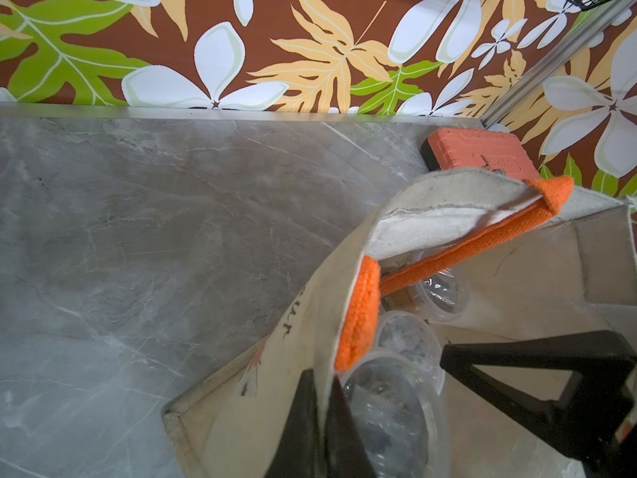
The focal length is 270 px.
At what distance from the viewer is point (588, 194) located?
166 mm

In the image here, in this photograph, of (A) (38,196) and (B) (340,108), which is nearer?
(A) (38,196)

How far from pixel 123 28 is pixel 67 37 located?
5.5 cm

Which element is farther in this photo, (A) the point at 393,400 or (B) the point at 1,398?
(B) the point at 1,398

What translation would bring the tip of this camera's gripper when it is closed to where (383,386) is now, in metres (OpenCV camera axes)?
(0.031, 0.017, 0.033)

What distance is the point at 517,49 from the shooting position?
22.13 inches

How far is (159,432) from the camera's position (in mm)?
234

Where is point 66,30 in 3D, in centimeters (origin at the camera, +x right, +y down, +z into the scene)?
(-26.2, -20.3, 27.4)

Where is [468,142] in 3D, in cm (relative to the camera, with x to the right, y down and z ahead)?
(29.2, -17.7, 52.2)

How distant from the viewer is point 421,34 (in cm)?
43.8

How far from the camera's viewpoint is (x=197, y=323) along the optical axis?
0.278 m

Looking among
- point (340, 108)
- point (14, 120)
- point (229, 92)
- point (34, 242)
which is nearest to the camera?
point (34, 242)

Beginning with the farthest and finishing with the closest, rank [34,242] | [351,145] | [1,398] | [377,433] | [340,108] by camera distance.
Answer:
[340,108]
[351,145]
[34,242]
[1,398]
[377,433]

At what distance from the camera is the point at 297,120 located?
453mm

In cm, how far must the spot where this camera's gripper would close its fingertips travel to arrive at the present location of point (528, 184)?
14.2

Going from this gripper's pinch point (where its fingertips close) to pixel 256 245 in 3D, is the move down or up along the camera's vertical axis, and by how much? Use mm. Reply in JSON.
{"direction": "up", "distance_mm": 42}

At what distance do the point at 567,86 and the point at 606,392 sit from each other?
77.0 centimetres

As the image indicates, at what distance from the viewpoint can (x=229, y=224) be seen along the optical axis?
0.333 metres

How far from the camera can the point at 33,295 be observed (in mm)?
237

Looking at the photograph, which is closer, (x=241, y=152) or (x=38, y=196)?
(x=38, y=196)

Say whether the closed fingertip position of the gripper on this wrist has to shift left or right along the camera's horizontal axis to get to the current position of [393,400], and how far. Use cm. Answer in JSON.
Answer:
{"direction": "right", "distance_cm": 3.6}

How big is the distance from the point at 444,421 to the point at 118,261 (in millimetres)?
307

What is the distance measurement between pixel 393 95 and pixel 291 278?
42.5 cm

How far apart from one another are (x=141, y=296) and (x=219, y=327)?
0.267ft

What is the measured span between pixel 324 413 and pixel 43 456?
273 millimetres

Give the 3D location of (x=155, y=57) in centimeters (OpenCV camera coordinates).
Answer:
(-20.1, -20.9, 32.7)

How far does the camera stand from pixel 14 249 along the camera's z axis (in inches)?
9.58
